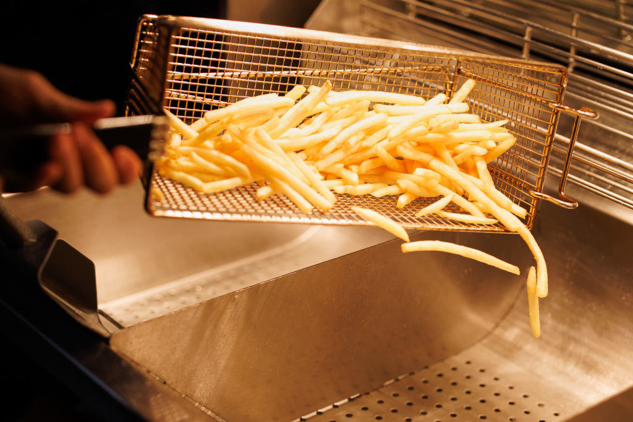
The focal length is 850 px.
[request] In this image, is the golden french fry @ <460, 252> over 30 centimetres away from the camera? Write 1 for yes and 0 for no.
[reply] 1
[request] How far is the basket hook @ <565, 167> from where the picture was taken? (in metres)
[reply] The depth is 0.651 metres.
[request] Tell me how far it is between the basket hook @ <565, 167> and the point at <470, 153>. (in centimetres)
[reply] Approximately 7.5 centimetres.
